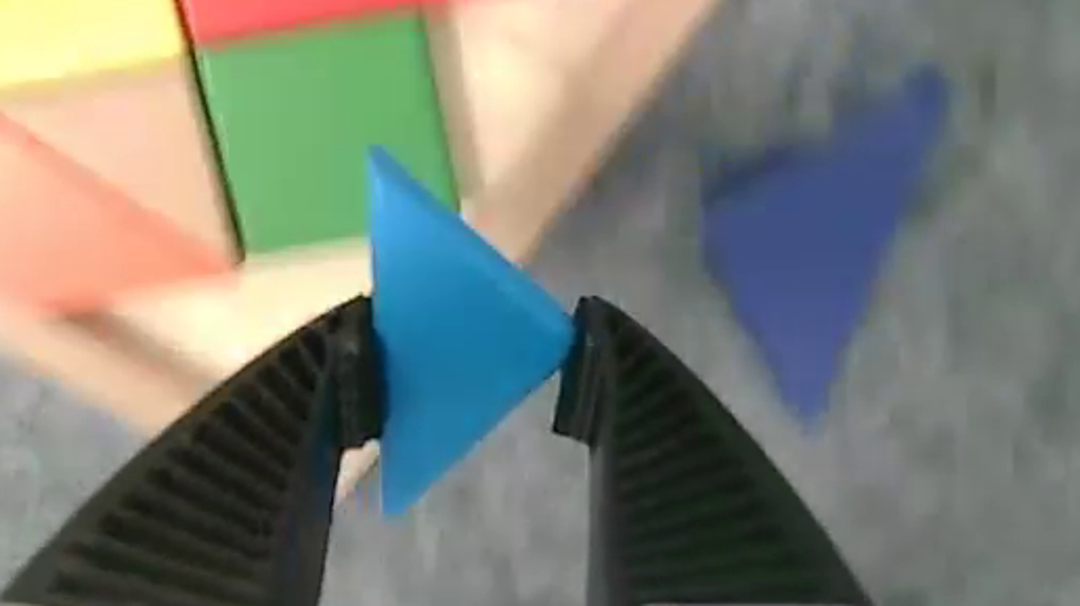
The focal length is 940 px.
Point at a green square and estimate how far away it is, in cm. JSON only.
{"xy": [307, 99], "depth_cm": 14.9}
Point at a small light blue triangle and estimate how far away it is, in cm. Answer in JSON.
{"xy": [470, 334], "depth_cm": 11.8}
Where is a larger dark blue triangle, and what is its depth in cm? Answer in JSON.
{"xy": [795, 235], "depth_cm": 16.1}
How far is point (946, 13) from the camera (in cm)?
16.0
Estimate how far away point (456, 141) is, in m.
0.161
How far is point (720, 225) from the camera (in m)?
0.160
